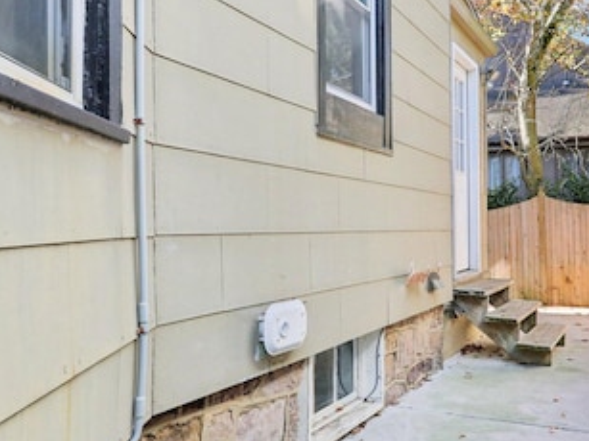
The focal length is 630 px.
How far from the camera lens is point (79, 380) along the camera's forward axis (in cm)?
159

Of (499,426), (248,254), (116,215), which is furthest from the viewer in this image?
(499,426)

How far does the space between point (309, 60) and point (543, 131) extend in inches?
512

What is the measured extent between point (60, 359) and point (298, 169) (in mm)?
1818

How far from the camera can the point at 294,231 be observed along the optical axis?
307 centimetres

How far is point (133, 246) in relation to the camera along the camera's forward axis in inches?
79.9

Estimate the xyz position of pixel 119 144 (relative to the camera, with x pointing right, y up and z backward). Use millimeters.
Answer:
(-482, 217, -1929)

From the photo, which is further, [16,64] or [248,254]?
[248,254]

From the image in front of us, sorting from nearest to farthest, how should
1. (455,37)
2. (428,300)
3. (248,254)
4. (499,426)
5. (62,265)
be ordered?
(62,265)
(248,254)
(499,426)
(428,300)
(455,37)

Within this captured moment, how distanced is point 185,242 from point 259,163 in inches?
23.9

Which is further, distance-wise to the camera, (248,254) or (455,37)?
(455,37)

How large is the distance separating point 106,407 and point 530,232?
8.25 meters

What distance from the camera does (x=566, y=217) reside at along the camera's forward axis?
346 inches

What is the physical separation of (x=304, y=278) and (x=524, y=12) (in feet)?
31.1

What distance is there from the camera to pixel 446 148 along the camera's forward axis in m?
5.35

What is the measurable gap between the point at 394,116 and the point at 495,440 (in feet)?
7.12

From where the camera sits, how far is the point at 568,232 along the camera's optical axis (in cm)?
877

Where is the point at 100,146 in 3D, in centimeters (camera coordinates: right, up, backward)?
(-49, 19, -176)

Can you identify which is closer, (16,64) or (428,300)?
(16,64)

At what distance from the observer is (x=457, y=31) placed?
5.89 metres

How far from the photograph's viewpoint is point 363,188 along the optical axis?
381 cm

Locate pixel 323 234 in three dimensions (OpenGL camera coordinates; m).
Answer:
(0.16, -0.07, -3.34)

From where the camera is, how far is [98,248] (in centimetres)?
174
